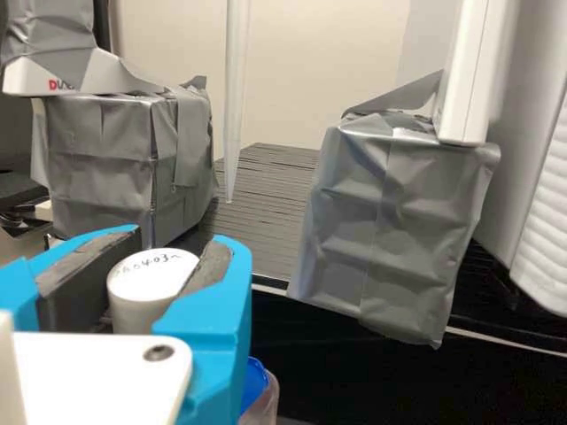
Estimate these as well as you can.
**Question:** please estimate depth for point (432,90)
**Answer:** 0.259 metres

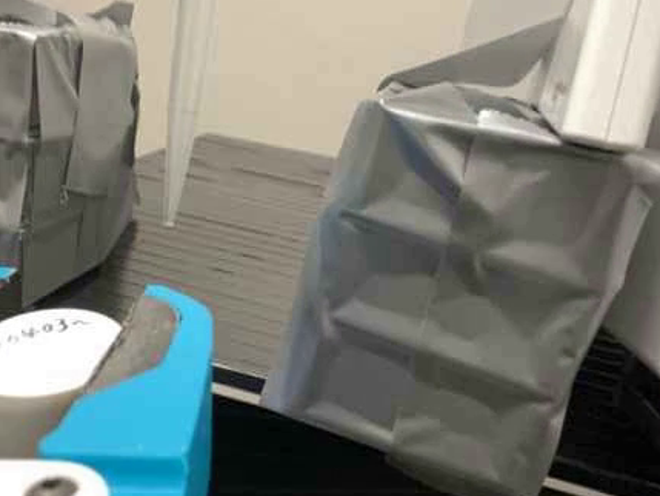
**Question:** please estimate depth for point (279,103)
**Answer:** 0.912 metres

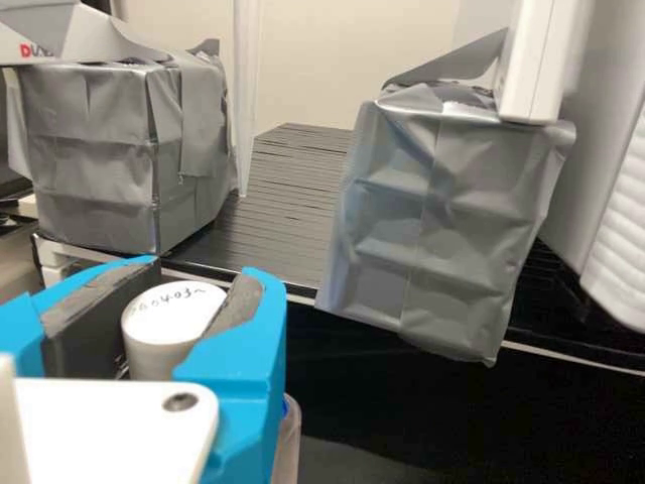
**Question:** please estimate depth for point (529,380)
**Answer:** 0.265 metres

